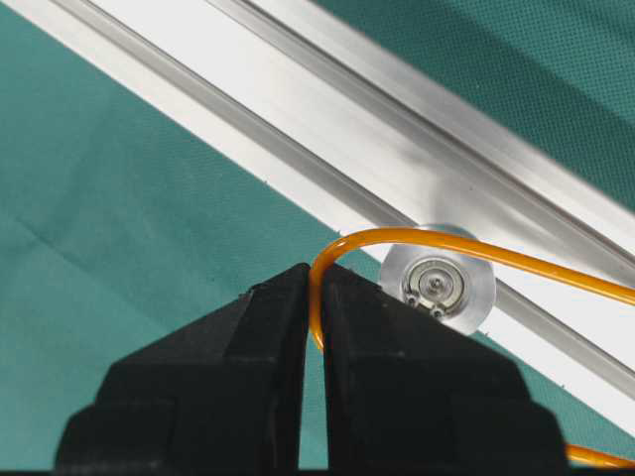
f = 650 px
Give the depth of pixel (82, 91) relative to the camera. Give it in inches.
9.9 in

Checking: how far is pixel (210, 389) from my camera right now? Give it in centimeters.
7.6 cm

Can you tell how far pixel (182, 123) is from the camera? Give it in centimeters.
21.7 cm

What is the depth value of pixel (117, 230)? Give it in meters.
0.263 m

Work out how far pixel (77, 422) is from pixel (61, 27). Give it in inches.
7.2 in

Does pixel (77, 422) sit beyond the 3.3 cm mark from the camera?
Yep

